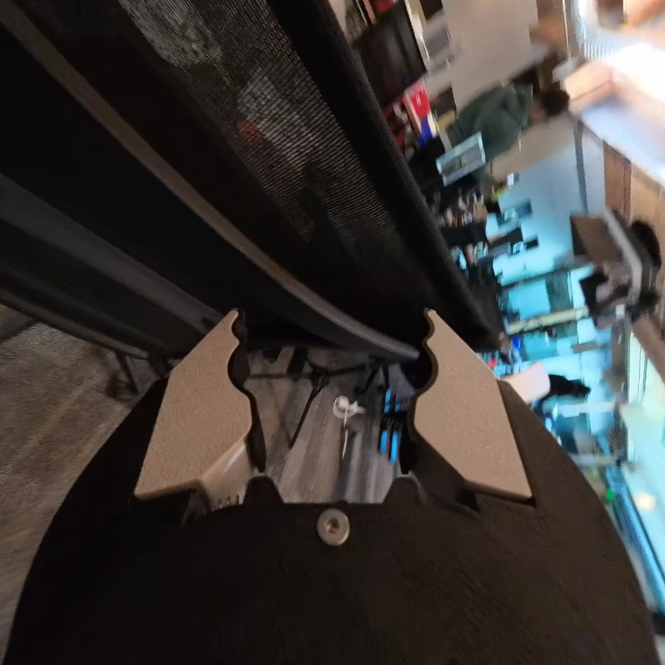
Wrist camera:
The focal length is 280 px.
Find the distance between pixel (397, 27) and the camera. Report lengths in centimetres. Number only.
179.8

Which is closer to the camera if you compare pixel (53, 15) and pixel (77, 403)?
pixel (53, 15)

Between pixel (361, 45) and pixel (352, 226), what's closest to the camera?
pixel (352, 226)

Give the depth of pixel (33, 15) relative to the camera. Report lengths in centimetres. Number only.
11.9

